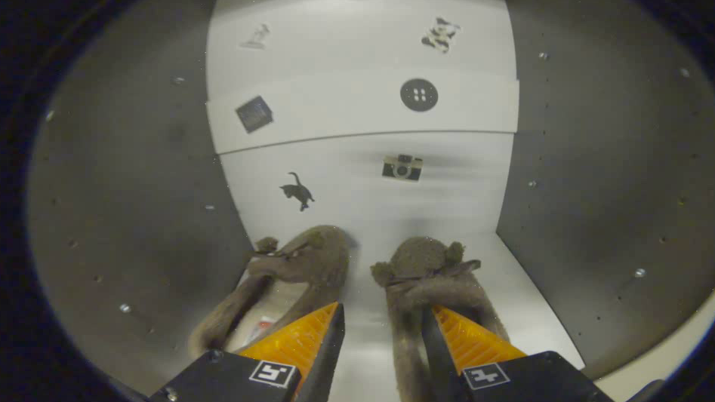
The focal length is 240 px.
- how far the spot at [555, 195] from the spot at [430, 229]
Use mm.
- 171 mm
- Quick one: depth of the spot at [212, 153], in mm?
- 256 mm
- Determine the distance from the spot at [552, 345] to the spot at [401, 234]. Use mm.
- 252 mm
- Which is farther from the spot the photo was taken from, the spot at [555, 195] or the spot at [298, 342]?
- the spot at [555, 195]
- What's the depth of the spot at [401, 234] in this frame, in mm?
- 317 mm
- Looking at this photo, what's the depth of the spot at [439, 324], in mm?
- 107 mm
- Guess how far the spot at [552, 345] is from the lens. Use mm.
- 135 mm
